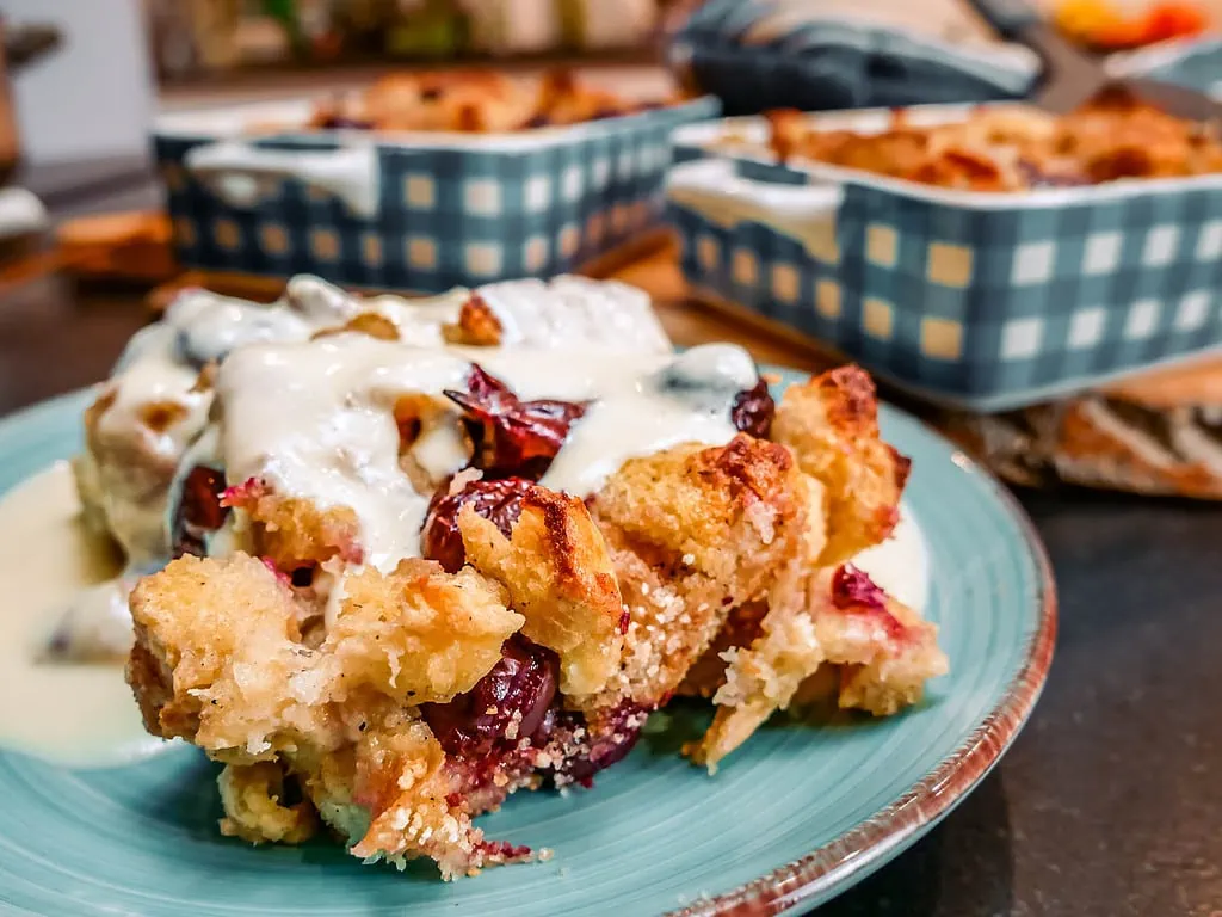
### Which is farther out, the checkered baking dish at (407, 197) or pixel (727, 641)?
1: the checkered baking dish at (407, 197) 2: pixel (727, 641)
1

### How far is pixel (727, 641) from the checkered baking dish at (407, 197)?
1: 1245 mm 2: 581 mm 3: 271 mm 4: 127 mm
3

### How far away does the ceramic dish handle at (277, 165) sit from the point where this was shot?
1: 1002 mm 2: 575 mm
2

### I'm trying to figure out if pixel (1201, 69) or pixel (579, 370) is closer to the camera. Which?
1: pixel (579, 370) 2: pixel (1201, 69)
1

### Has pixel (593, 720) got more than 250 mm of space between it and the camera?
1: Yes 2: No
1

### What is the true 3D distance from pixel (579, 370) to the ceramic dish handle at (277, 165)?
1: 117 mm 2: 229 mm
2

